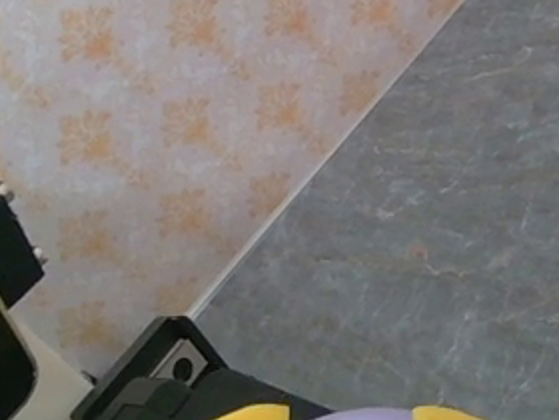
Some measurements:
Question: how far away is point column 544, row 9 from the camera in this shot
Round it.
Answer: approx. 65 centimeters

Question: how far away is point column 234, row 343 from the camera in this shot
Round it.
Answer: approx. 67 centimeters

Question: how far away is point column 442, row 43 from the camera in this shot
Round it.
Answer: approx. 72 centimeters

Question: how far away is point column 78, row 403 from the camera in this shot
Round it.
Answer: approx. 19 centimeters

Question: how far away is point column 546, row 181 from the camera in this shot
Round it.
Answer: approx. 54 centimeters

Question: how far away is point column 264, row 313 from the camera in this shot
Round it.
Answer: approx. 67 centimeters

